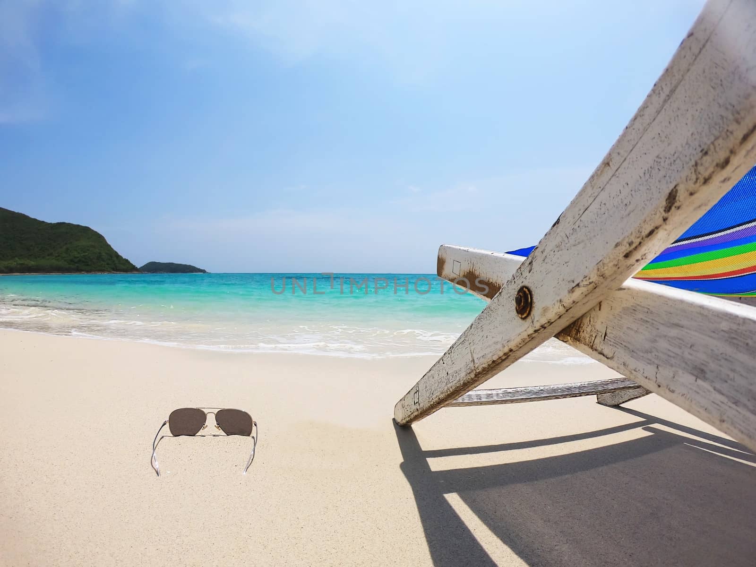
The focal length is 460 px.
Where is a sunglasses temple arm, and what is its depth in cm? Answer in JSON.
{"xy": [153, 448], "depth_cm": 62.2}
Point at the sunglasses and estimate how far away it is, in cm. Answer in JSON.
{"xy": [200, 423], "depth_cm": 67.2}
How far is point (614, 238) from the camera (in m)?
0.301
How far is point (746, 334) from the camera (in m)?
0.269
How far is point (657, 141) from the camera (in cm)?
28.3
